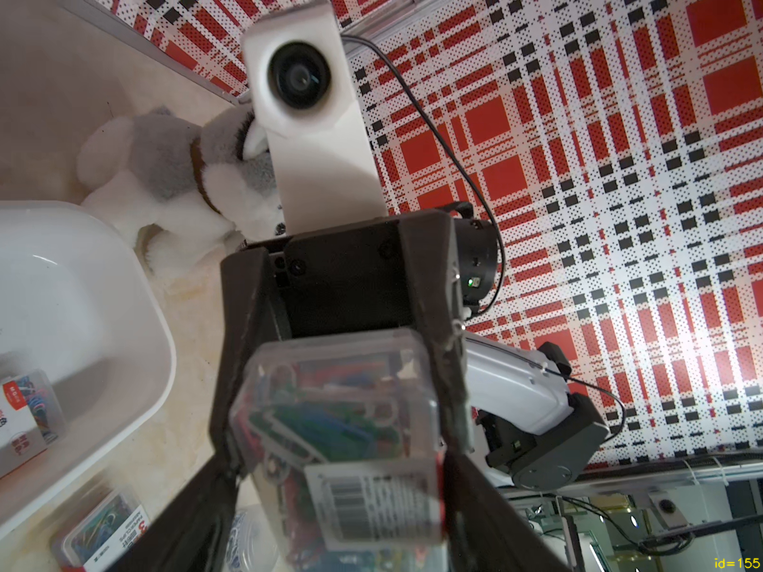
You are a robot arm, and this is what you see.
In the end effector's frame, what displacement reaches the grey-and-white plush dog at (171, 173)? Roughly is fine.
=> 6 inches to the left; 2 inches up; 10 inches forward.
